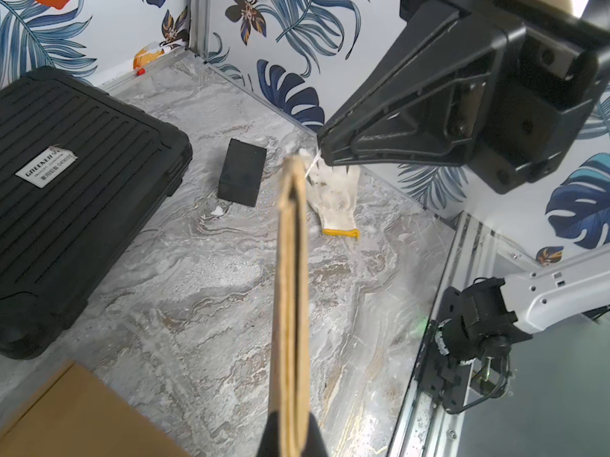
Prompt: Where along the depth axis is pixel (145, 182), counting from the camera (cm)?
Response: Approx. 48.8cm.

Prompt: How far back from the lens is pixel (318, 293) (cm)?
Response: Approx. 55.9cm.

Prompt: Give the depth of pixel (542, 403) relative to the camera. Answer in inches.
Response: Approx. 22.3in.

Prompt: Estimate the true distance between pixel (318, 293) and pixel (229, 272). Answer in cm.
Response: Approx. 14.7cm.

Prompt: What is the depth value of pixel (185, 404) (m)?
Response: Approx. 0.416m.

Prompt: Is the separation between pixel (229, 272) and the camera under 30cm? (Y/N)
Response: N.

